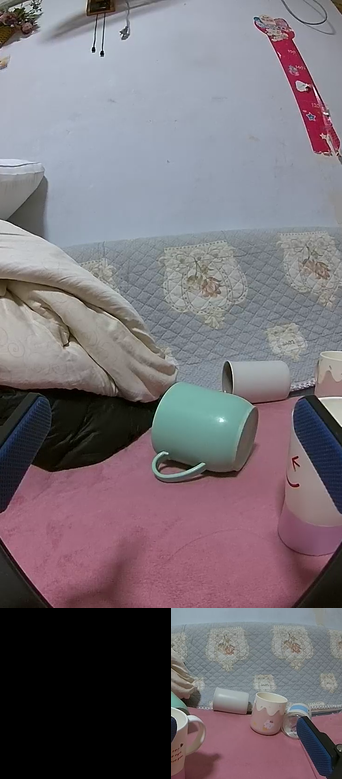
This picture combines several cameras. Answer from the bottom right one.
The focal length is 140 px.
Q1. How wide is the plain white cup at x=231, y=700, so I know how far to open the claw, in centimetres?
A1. ~7.3 cm

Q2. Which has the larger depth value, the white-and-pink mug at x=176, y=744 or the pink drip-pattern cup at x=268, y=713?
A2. the pink drip-pattern cup

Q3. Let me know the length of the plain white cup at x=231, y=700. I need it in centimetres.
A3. ~11.4 cm

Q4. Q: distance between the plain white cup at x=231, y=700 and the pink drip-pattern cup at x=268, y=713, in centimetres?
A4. ~15.4 cm

